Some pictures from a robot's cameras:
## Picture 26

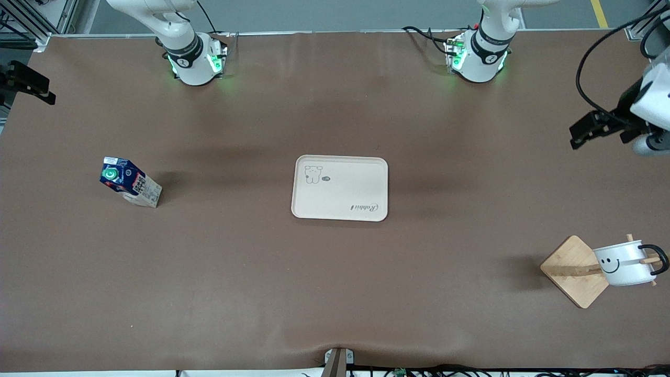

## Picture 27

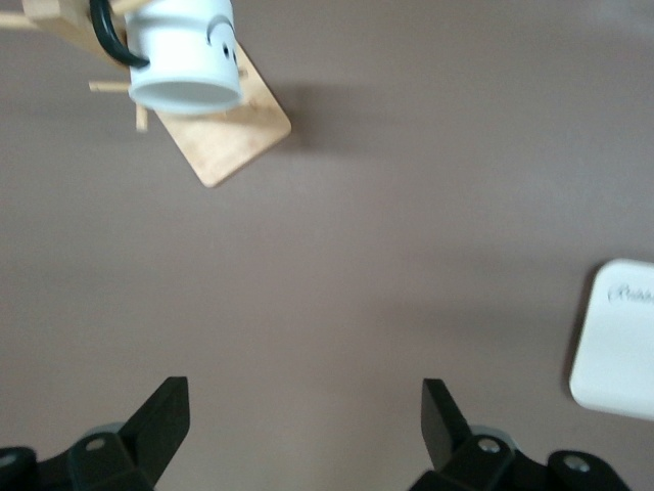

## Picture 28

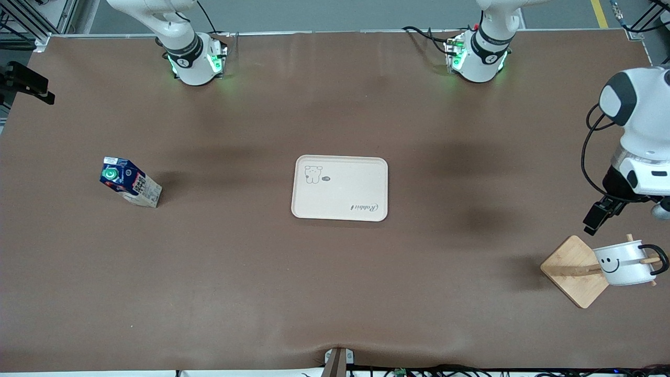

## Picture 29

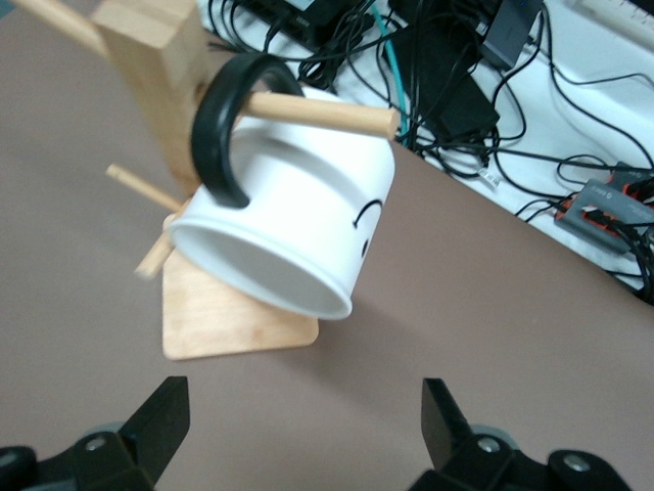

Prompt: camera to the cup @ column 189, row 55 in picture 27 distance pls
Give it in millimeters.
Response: 306 mm

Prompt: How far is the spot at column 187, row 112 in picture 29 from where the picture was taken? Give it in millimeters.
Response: 155 mm

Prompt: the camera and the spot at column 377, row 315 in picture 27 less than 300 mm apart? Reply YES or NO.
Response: NO

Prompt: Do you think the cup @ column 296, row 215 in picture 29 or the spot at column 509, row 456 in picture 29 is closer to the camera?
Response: the spot at column 509, row 456 in picture 29

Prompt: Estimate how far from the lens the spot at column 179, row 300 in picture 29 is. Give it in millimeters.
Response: 420 mm

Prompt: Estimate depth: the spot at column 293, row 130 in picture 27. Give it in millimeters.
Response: 588 mm

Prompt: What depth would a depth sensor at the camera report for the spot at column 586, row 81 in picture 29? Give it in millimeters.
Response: 618 mm

